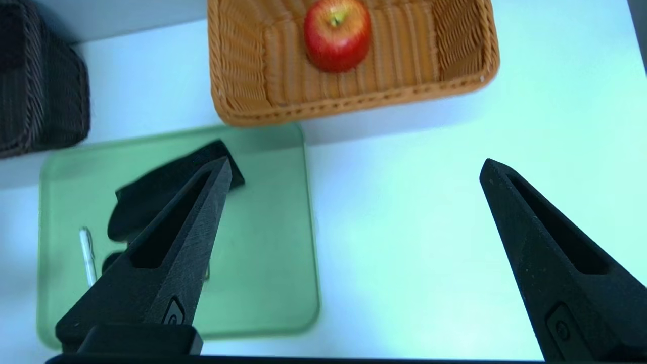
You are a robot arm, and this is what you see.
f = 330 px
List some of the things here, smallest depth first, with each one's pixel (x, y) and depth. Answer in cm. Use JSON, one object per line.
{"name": "red apple", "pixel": [337, 32], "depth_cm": 35.8}
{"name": "black wicker basket", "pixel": [44, 92], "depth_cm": 38.2}
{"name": "black cloth", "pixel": [139, 201], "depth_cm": 39.9}
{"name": "green tray", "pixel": [262, 280], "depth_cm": 40.4}
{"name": "brown wicker basket", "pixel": [262, 73], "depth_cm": 42.4}
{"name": "white pen", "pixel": [85, 235], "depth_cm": 44.3}

